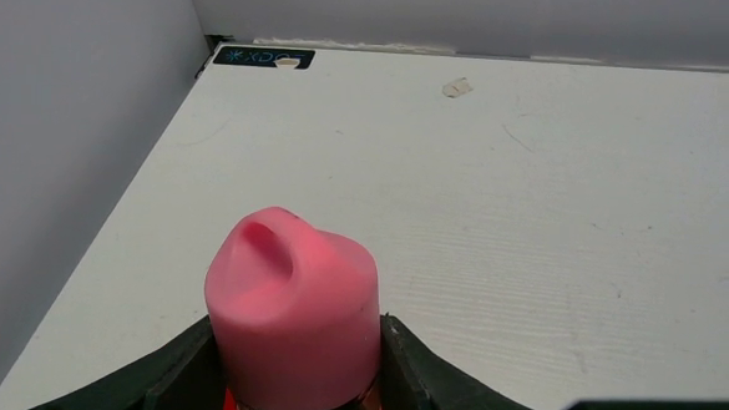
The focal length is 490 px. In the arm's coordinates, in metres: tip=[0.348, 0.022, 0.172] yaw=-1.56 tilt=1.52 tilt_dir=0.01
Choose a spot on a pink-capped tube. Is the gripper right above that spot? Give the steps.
Pink-capped tube: pixel (293, 313)
Going straight down, the gripper lands at: (303, 323)
Gap right in the image ≈ 0.003 m
Gap up in the image ≈ -0.017 m (measured parallel to the ground, though from here the point appears above the landing spot)
Image right, in the arm's axes = (cos(yaw), sin(yaw)) = (cos(-1.56), sin(-1.56)) = (0.011, -1.000)
Image up, in the arm's axes = (-sin(yaw), cos(yaw)) = (1.000, 0.011)
Move = gap right * image right + gap up * image up = 0.003 * (0.011, -1.000) + (-0.017) * (1.000, 0.011) = (-0.017, -0.003) m
New position = tip + move = (0.348, 0.022) + (-0.017, -0.003) = (0.331, 0.019) m
Distance to move = sqrt((-0.017)^2 + (-0.003)^2) = 0.017 m
Lined up (within 0.02 m)? 0.017 < 0.02, so yes
